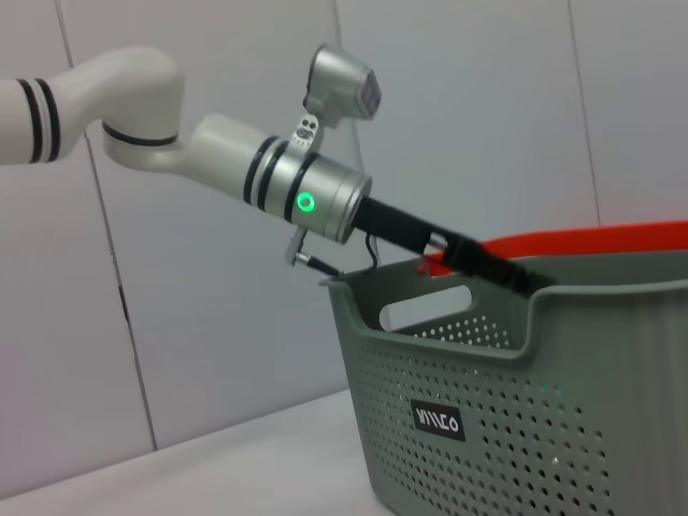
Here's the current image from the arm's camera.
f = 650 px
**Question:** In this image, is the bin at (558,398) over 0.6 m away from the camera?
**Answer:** nope

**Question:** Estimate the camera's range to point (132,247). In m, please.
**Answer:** 0.854 m

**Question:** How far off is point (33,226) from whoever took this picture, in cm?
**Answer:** 80.9 cm

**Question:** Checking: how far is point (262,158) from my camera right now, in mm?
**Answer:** 541 mm

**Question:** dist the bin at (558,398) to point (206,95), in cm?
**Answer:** 68.8 cm

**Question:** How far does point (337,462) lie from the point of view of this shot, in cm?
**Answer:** 68.3 cm

